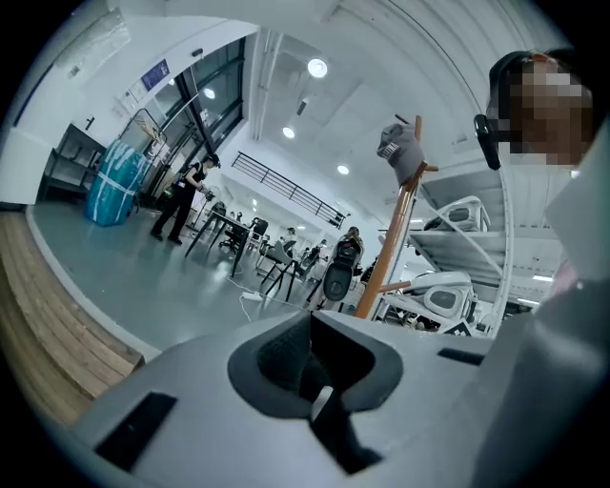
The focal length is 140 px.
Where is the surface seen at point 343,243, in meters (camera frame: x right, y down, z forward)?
(0.451, 0.029, 1.725)

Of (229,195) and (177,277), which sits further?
(229,195)

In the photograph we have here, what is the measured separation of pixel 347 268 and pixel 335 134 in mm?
4914

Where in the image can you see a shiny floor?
[142, 276]

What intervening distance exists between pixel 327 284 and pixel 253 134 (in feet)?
22.406

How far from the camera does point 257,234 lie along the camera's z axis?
428.4cm

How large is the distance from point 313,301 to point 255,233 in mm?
3155

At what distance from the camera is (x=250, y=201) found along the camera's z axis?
18.468 ft

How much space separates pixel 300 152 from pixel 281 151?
862 mm

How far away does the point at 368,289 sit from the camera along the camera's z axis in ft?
1.049

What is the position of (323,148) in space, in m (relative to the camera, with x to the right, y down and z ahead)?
(0.681, -3.755, 5.192)

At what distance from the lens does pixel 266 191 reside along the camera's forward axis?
5724mm

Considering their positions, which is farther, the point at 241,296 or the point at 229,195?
the point at 229,195

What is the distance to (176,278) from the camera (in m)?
1.064

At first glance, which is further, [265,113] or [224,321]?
[265,113]

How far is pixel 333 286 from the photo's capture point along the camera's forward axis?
1588 mm

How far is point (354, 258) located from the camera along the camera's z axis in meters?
1.664

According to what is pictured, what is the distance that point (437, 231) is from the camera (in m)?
0.628
